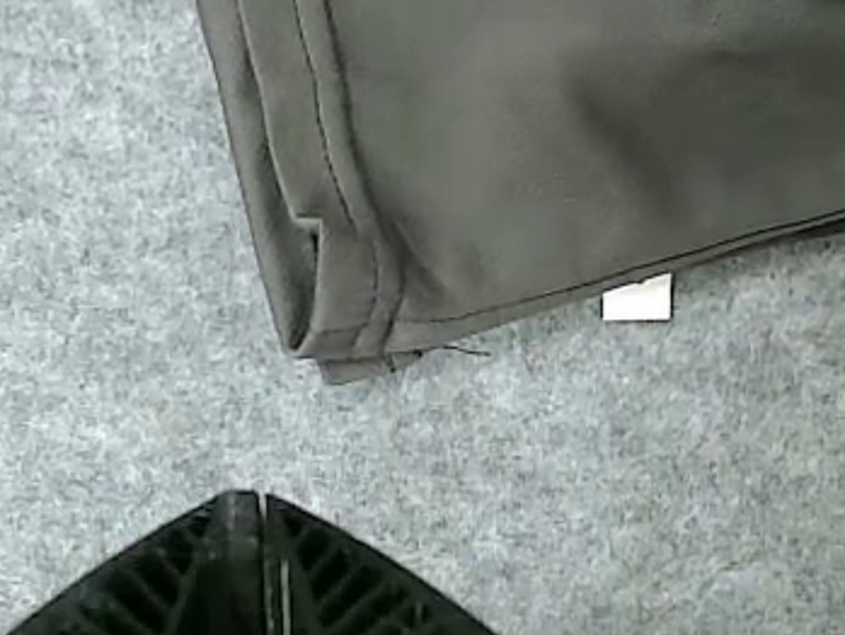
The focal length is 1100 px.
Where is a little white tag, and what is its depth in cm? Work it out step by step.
Position in the image: (640, 294)
Opposite edges: (601, 298), (671, 298)
Span in the image = 671 - 601 = 70 px
True span ≈ 1.4 cm
Distance = focal length * true span / span in the image = 1100 * 1.4 / 70 = 22.0 cm
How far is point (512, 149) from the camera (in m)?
0.22
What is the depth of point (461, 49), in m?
0.22
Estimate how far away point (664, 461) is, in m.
0.23
